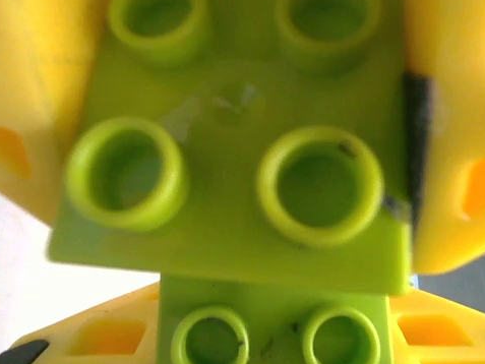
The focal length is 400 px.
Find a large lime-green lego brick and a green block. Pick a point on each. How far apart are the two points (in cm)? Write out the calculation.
Large lime-green lego brick: at (228, 105), depth ~ 3.9 cm
Green block: at (248, 164), depth ~ 3.8 cm
Difference across the image ~ 0.6 cm
Depth difference = 3.9 - 3.8 = 0.1 cm
Total distance = sqrt(difference across the image**2 + depth difference**2) = sqrt(0.6**2 + 0.1**2) = 0.6 cm
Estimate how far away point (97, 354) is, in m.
0.061
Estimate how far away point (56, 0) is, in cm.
3.6
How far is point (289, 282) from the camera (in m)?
0.036
